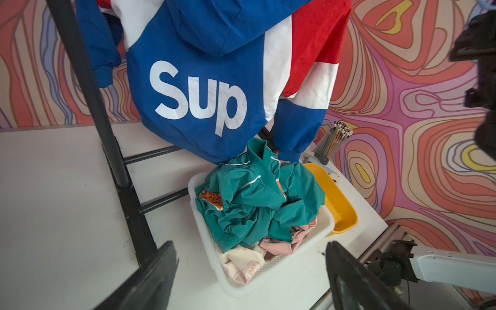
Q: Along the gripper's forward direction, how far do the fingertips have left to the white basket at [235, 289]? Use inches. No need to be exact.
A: Around 4 in forward.
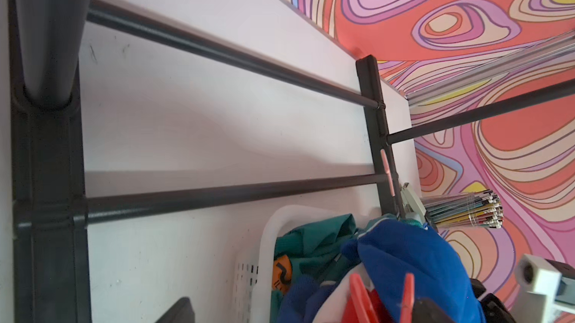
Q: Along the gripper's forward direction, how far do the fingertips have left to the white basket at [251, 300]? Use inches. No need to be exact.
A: Around 3 in forward.
